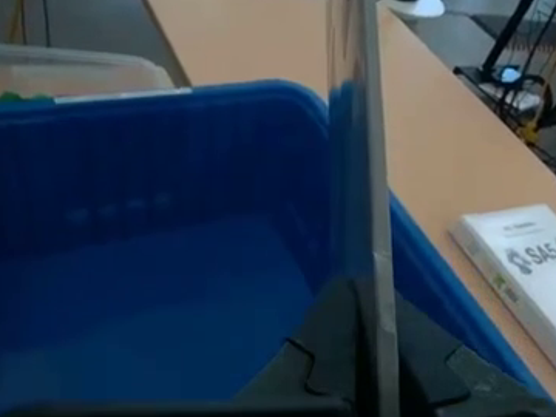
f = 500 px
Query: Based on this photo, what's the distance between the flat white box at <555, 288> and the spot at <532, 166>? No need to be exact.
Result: 0.41 metres.
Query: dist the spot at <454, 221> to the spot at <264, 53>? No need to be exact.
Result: 0.55 metres.
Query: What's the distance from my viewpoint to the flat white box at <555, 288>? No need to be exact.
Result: 0.74 metres.
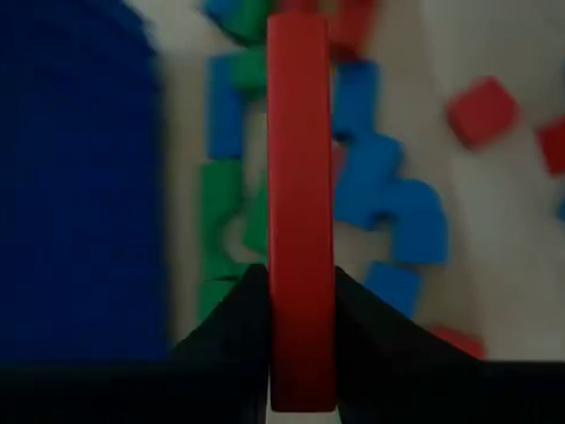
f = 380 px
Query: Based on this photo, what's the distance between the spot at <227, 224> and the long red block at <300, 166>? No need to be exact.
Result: 0.23 metres.
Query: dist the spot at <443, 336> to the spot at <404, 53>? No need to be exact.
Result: 0.20 metres.
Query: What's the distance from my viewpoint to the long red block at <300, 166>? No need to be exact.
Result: 0.09 metres.
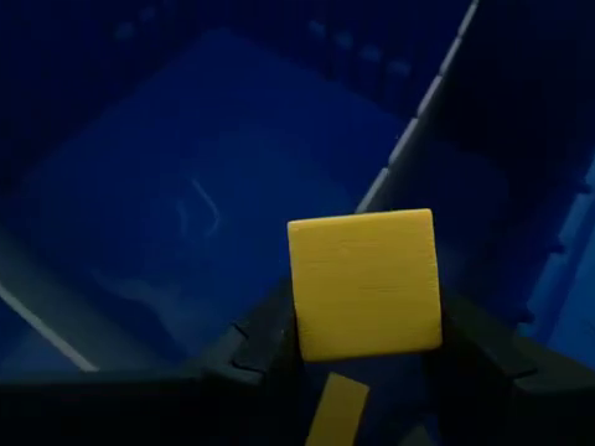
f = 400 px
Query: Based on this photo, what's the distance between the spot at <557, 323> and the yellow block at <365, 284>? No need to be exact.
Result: 0.09 metres.
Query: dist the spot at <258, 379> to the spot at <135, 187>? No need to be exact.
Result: 0.36 metres.
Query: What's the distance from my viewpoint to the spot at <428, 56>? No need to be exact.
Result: 0.35 metres.
